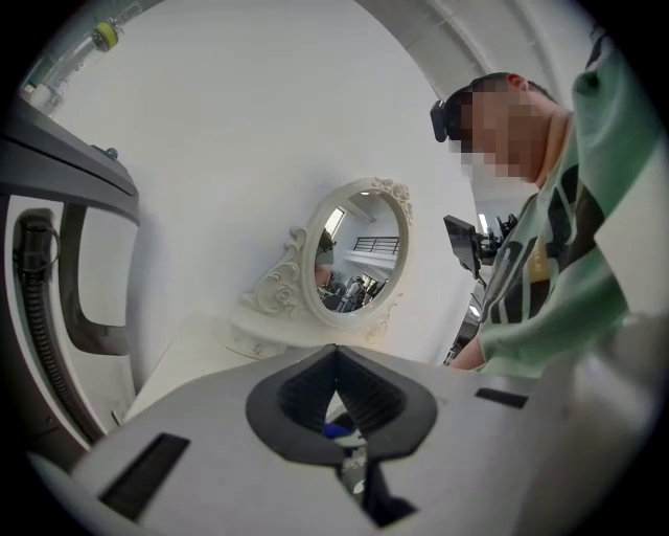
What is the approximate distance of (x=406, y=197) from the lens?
27.10 inches

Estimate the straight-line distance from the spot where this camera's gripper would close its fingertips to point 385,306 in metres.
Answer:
0.708

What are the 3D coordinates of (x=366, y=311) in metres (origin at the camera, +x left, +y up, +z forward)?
(-0.158, -0.207, 0.738)

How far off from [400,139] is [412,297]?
0.892 m

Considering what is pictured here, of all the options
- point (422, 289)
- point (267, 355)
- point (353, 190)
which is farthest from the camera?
point (422, 289)

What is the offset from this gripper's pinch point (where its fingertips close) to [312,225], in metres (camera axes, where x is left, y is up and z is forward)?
(0.083, 0.203, 0.426)

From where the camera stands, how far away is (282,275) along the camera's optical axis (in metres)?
0.525

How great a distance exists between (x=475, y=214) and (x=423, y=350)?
4.758 ft

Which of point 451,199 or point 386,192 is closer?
point 386,192

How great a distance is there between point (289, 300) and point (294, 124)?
666 millimetres

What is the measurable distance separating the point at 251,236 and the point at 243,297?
20.9cm

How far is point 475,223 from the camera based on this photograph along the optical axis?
1.291 m

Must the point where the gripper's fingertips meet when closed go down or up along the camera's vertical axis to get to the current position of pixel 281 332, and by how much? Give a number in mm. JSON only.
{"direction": "down", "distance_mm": 161}

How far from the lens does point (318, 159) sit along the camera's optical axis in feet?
1.737

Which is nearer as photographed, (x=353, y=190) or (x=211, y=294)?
(x=211, y=294)

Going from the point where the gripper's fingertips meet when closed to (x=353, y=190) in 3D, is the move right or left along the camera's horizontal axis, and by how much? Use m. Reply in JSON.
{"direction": "right", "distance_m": 0.072}

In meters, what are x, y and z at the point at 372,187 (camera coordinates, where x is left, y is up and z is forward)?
(-0.164, 0.341, 0.614)

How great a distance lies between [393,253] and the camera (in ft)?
2.589

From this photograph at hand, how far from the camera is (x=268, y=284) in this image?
50.1 centimetres

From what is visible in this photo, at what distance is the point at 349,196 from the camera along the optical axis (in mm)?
580

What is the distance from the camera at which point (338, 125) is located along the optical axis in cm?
52.8

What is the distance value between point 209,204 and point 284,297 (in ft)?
1.311

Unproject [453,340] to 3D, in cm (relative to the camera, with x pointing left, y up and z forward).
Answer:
(-133.9, -81.0, 143.3)

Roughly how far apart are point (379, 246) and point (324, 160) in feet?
1.480

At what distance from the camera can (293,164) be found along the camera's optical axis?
19.61 inches

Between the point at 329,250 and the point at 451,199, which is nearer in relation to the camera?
the point at 329,250

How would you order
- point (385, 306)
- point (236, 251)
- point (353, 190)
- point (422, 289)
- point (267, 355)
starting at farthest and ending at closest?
point (422, 289), point (385, 306), point (353, 190), point (236, 251), point (267, 355)
